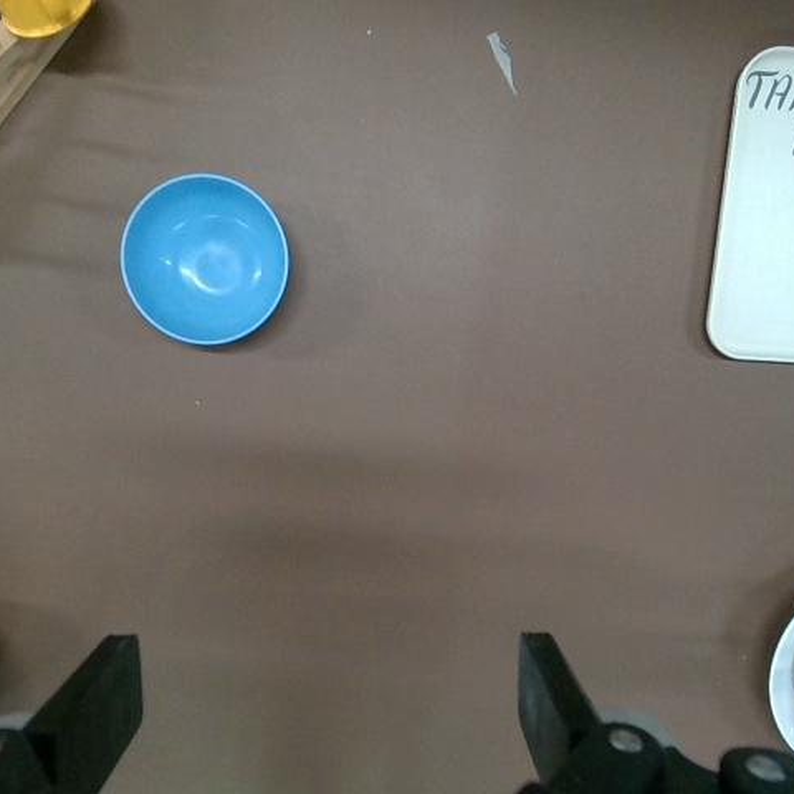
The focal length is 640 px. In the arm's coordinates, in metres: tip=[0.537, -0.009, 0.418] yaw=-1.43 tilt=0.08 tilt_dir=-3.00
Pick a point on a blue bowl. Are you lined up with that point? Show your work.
Blue bowl: at (204, 243)
Spot straight below the gripper: (360, 393)
Gap right in the image ~ -0.130 m
Gap up in the image ~ 0.134 m
Image right, in the arm's axes = (cos(yaw), sin(yaw)) = (cos(-1.43), sin(-1.43)) = (0.140, -0.990)
Image up, in the arm's axes = (-sin(yaw), cos(yaw)) = (0.990, 0.140)
Move = gap right * image right + gap up * image up = -0.130 * (0.140, -0.990) + 0.134 * (0.990, 0.140) = (0.114, 0.147) m
New position = tip + move = (0.537, -0.009) + (0.114, 0.147) = (0.651, 0.138) m
Length of the move = sqrt(0.114**2 + 0.147**2) = 0.186 m
Lined up (within 0.02 m)? 0.186 >= 0.02, so no
